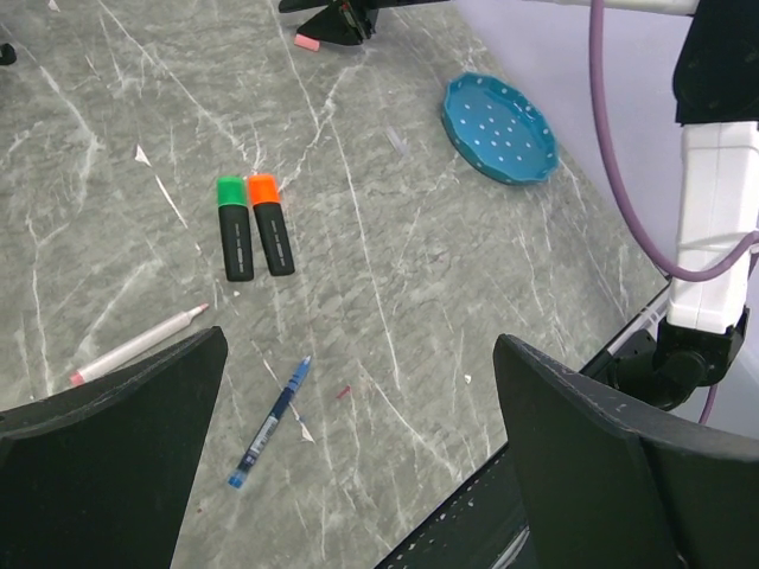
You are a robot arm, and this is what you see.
If the robot was trying to centre the green cap at (230, 186), did its aim overshoot to the right? Answer: yes
To keep clear of the green cap at (230, 186), should the operator jog the gripper to the left or right, as seen in the camera image? Answer: right
As seen from the camera, a string stretched from the gripper to the orange cap at (262, 184) would run in which direction, left or right? Answer: left
If x were measured leftward from the right edge, which of the orange cap at (262, 184) and the image centre would have the higher x, the object or the centre? Answer: the object
